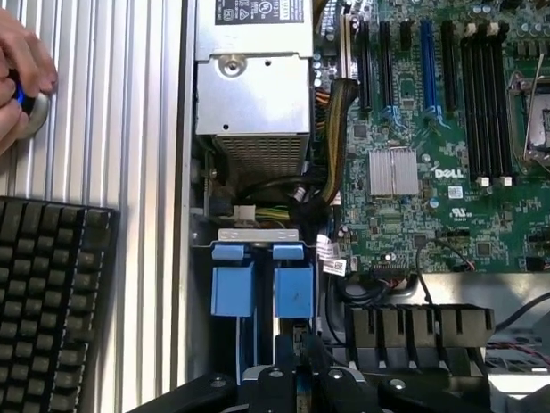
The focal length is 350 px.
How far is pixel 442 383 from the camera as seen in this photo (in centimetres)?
21.9

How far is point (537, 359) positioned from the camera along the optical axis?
0.25 metres

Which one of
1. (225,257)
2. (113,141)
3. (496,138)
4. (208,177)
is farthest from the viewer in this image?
(113,141)

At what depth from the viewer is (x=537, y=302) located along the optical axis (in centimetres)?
28.0

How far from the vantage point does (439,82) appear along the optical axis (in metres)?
0.34

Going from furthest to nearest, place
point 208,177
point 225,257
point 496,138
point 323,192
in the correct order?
point 496,138
point 323,192
point 208,177
point 225,257

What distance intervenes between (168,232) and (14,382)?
0.18 metres

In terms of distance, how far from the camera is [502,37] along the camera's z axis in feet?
1.08

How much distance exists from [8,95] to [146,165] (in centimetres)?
13.1

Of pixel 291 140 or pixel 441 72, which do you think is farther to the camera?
pixel 441 72

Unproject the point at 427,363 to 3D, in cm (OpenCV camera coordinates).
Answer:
(10.3, 10.6, 23.4)

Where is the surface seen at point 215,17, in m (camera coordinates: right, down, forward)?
(-0.033, -0.106, 0.196)

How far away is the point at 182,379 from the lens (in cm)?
16.8

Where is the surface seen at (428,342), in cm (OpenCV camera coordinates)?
(10.5, 9.3, 23.9)

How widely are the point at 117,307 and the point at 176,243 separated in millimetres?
86

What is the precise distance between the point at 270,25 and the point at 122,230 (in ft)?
0.83

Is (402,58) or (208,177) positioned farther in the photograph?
(402,58)

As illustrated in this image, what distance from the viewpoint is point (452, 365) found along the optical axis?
0.768ft

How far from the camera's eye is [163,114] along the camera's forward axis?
1.212 ft

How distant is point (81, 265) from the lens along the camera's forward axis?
1.032ft

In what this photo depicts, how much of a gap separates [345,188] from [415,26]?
178 mm

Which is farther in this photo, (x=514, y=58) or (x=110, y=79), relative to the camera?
(x=110, y=79)

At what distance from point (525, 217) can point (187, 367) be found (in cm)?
31.9
